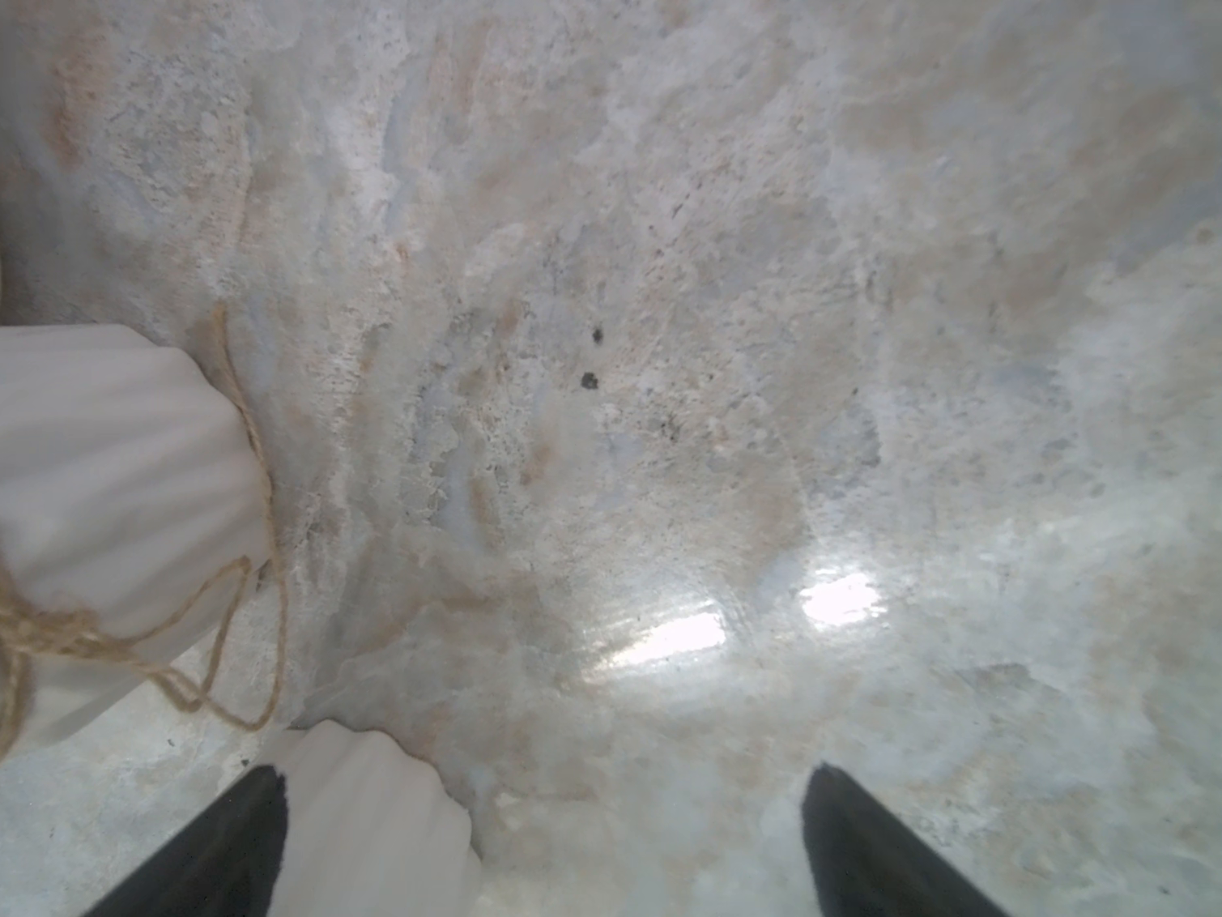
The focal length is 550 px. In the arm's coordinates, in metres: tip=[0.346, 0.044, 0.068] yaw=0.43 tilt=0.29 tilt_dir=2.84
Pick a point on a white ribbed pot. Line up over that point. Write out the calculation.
White ribbed pot: at (76, 433)
Spot straight below the gripper: (609, 606)
Offset right in the picture ≈ -0.104 m
Offset up in the picture ≈ 0.053 m
Picture right, in the arm's axes = (cos(yaw), sin(yaw)) = (cos(0.43), sin(0.43)) = (0.909, 0.417)
Picture up, in the arm's axes = (-sin(yaw), cos(yaw)) = (-0.417, 0.909)
Move = offset right · picture right + offset up · picture up = -0.104 · (0.909, 0.417) + 0.053 · (-0.417, 0.909) = (-0.117, 0.005) m
Goal = tip + move = (0.346, 0.044) + (-0.117, 0.005) = (0.229, 0.049) m
Length of the move = √((-0.117)² + 0.005²) = 0.117 m
Lined up to begin with (within 0.02 m)? 0.117 ≥ 0.02, so no
